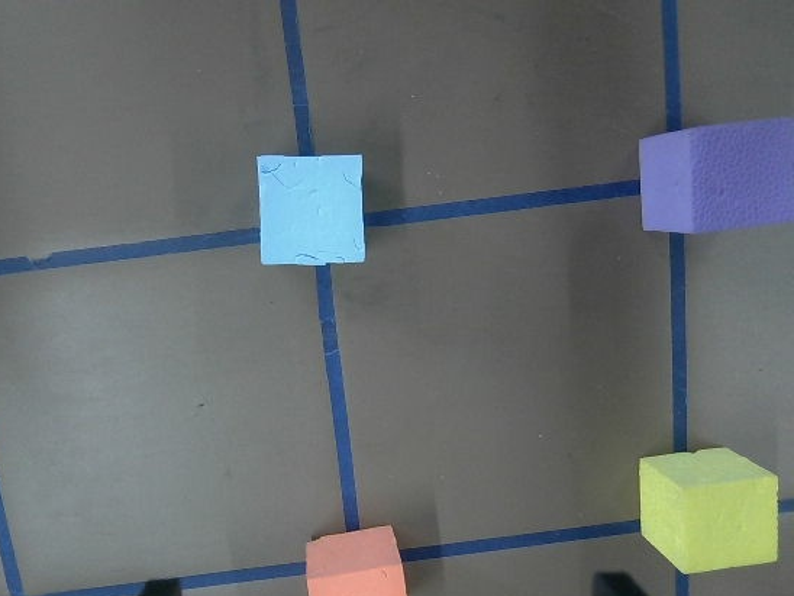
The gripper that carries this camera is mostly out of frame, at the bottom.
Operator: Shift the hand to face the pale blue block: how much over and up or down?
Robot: 1.0 inches to the left, then 4.7 inches up
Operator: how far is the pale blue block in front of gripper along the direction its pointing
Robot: 9.2 inches
